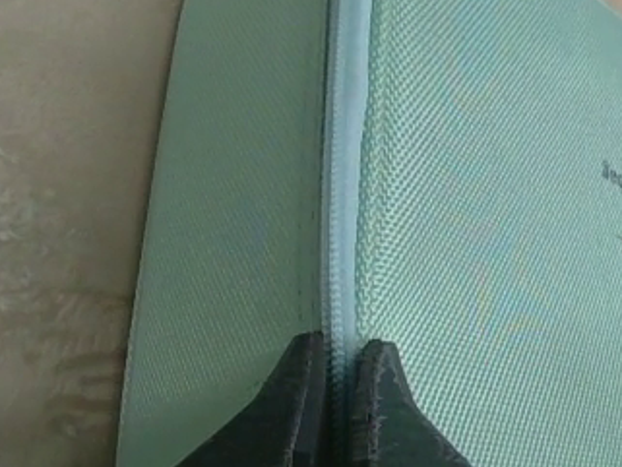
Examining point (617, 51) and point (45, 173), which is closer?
point (45, 173)

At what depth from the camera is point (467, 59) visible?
18.7 cm

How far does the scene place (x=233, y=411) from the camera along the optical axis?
160 millimetres

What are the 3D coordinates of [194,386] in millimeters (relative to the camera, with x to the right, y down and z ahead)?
(-26, 35, 174)

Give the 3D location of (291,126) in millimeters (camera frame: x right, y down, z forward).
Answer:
(-4, -24, 174)

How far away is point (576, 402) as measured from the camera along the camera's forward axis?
0.190 meters

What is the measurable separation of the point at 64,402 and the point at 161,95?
0.099 meters

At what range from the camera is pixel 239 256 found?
0.575 ft

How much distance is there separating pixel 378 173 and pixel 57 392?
0.372 feet

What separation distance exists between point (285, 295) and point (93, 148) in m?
0.102

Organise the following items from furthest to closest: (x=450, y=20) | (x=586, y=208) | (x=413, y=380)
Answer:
(x=586, y=208), (x=450, y=20), (x=413, y=380)

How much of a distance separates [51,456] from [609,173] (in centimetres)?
18.0

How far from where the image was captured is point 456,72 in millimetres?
182

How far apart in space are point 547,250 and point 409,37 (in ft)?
0.221

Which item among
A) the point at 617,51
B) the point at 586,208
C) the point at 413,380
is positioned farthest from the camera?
the point at 617,51

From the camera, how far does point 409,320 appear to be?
0.154 meters

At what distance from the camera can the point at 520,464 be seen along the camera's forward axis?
170mm

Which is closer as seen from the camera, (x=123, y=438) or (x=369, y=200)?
(x=369, y=200)

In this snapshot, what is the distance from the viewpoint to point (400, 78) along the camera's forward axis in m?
0.167

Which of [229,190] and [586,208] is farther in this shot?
[586,208]

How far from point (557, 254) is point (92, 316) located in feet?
0.430

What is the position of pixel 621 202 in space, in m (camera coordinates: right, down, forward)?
(0.097, -0.010, 0.228)

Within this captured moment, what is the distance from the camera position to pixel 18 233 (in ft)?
0.697
